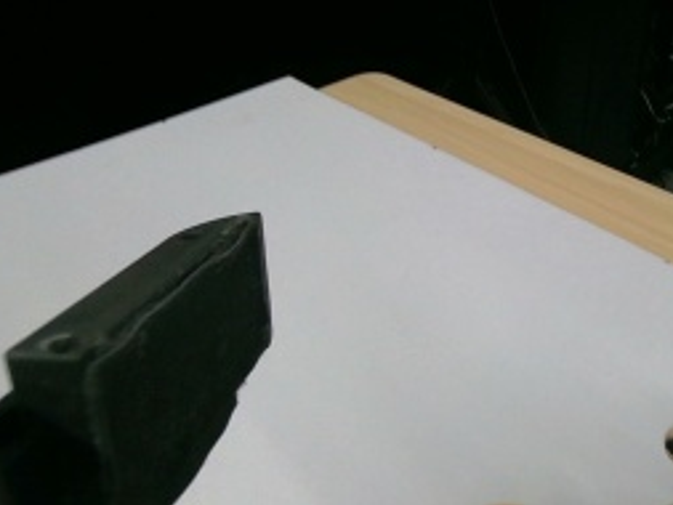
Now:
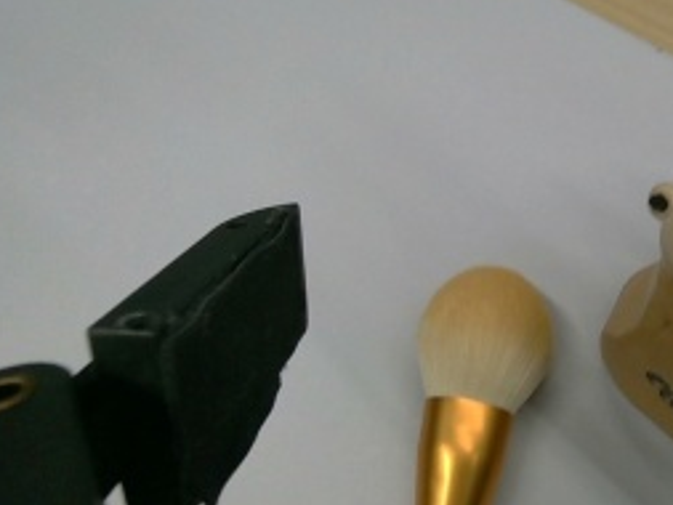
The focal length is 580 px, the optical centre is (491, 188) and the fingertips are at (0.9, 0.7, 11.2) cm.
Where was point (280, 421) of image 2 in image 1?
out of view
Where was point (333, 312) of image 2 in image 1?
out of view
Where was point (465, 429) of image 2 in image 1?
out of view
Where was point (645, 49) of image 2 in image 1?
[654, 261]
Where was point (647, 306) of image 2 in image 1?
out of view
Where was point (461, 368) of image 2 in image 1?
out of view
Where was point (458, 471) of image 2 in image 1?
out of view
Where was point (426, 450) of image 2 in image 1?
out of view
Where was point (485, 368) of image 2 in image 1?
out of view
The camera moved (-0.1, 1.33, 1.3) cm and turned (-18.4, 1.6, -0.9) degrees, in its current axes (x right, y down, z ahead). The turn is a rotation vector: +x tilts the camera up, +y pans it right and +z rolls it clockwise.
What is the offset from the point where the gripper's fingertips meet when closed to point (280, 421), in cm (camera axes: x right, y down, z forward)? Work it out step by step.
Match in image 1: out of view, so can't triangulate
Depth by eye: about 20.2 cm
Right of the camera = (x - centre x) * depth / focal length = (280 - 491) * 20.2 / 580 = -7.3 cm
Down from the camera = (y - centre y) * depth / focal length = (421 - 188) * 20.2 / 580 = 8.1 cm
Offset = (right, down, depth) - fingertips = (-7.3, 8.1, 20.2) - (0.9, 0.7, 11.2) = (-8.2, 7.4, 9.0) cm
Between the fingers? no
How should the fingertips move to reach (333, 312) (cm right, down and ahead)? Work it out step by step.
Match in image 1: out of view, so can't triangulate
Depth by eye: about 22.7 cm
Right of the camera = (x - centre x) * depth / focal length = (333 - 491) * 22.7 / 580 = -6.2 cm
Down from the camera = (y - centre y) * depth / focal length = (312 - 188) * 22.7 / 580 = 4.9 cm
Offset = (right, down, depth) - fingertips = (-6.2, 4.9, 22.7) - (0.9, 0.7, 11.2) = (-7.1, 4.2, 11.5) cm
Between the fingers? no
